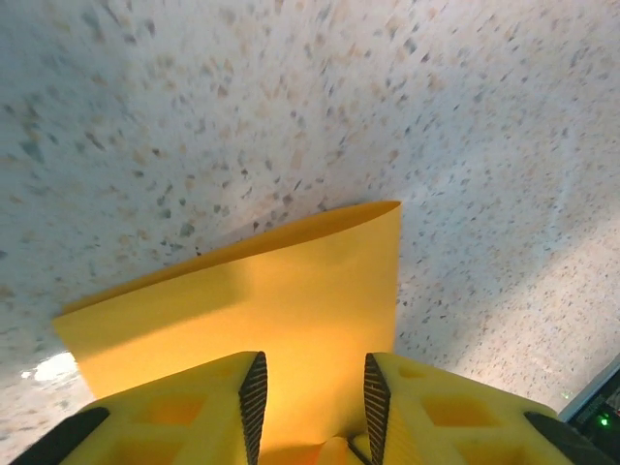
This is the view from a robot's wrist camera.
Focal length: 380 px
The distance between the camera and the spot at 175,66 comes out to 8cm.
The distance between the camera and the spot at 68,46 comes out to 7cm.
Between the speckled bench at 291,96 and the sheet at 291,300, the one closer to the camera is the speckled bench.
A straight line from the sheet at 291,300 to the speckled bench at 291,96 would be 6cm long.
